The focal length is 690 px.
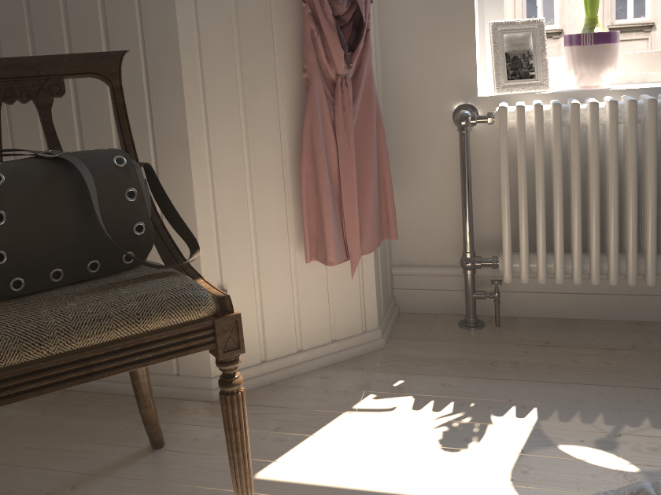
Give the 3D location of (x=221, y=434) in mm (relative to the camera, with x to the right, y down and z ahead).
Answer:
(-253, 429, 1661)

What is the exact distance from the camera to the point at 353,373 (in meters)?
1.92

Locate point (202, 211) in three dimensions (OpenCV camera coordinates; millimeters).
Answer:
(-317, -89, 1713)

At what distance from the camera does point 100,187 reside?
1.20 meters

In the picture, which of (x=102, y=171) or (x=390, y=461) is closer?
(x=102, y=171)

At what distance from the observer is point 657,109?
1829 mm

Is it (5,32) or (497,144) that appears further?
(497,144)

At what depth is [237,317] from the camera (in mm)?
1212

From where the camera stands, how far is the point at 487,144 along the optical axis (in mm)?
2118

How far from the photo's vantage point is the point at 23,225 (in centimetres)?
112

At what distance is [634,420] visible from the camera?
162cm

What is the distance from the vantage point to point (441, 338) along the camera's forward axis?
6.92ft

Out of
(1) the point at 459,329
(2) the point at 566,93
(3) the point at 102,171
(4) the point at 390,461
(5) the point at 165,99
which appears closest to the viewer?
(3) the point at 102,171

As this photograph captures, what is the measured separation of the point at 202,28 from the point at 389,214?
2.41 ft

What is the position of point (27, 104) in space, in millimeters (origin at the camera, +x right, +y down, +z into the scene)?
(-781, -368, 1740)

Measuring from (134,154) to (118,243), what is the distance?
0.31 meters

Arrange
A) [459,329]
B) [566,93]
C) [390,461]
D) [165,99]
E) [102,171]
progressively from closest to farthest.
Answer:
[102,171] < [390,461] < [165,99] < [566,93] < [459,329]

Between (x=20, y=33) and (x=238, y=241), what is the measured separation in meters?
0.77

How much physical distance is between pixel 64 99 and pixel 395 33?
100 cm

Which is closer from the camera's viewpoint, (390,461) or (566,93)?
(390,461)

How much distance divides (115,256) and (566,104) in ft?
4.34

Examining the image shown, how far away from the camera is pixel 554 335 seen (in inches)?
81.8

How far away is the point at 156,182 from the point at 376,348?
958 millimetres
